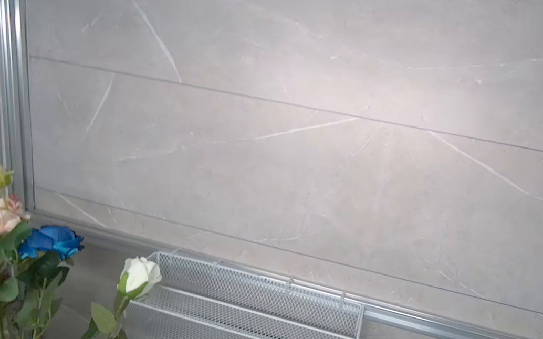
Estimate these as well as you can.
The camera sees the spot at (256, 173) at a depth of 674 millimetres.
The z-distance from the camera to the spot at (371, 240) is 606 millimetres.
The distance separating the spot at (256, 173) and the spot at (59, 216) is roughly 477 millimetres.
